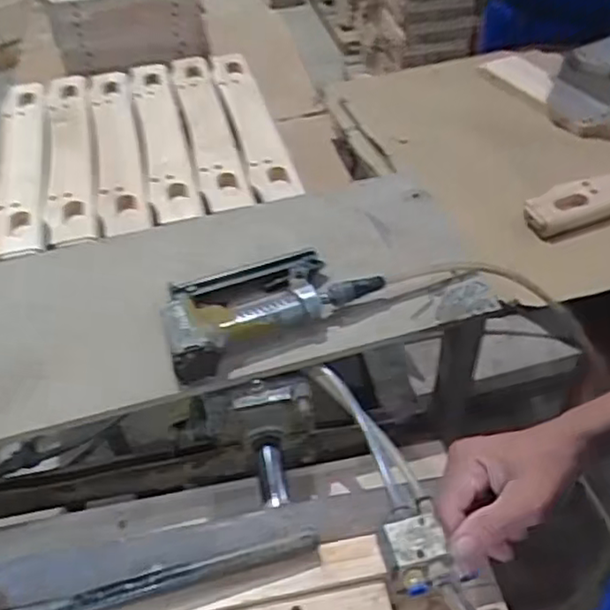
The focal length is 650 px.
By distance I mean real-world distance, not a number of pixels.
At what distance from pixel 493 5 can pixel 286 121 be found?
47.7 cm

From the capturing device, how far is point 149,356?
0.68 metres

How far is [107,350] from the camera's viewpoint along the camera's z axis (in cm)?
70.8

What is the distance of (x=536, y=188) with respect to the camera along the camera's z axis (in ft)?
3.38

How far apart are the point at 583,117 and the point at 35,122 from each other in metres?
0.98

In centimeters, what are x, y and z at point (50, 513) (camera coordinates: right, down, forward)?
(-28.9, 23.7, 74.5)

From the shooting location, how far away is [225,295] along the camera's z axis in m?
0.75

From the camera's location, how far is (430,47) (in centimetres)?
226.0

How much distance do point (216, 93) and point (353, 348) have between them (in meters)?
0.70

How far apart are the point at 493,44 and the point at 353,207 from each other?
77.2 centimetres

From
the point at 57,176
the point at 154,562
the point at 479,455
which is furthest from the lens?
the point at 57,176

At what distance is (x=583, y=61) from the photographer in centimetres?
130.9

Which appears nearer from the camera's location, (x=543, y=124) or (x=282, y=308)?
(x=282, y=308)

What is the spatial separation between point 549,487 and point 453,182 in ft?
2.58

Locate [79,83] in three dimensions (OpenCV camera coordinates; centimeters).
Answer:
(-42.6, -41.8, 123.8)

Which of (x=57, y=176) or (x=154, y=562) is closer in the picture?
(x=154, y=562)

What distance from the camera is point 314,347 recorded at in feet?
2.30

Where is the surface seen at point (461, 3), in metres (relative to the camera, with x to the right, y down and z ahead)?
(0.531, -1.027, 2.228)

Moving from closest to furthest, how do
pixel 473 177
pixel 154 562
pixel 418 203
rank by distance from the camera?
pixel 154 562, pixel 418 203, pixel 473 177

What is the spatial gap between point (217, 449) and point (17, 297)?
0.31 meters

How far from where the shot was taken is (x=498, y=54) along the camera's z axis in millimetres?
1395

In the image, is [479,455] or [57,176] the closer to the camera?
[479,455]

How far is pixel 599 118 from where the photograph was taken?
1199 millimetres
